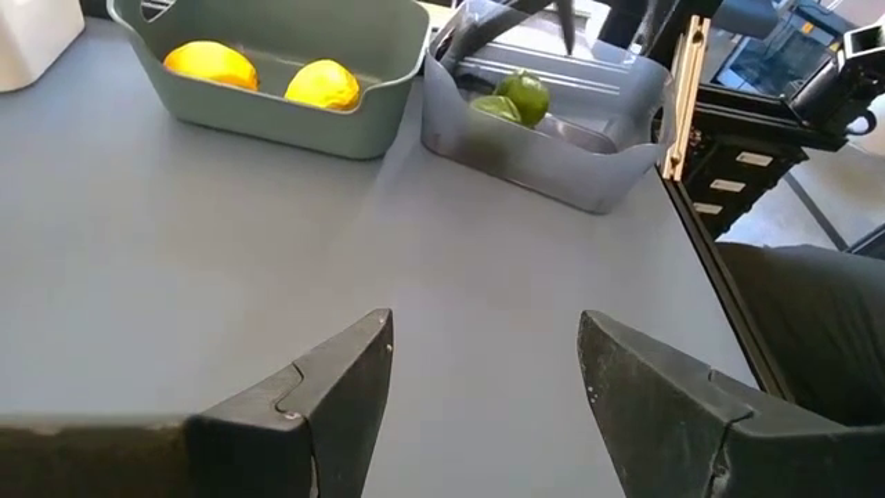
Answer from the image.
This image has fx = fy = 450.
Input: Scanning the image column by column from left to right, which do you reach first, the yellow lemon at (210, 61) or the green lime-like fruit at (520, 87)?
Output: the yellow lemon
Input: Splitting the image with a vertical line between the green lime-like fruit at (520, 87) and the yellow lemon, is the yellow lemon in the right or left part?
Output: left
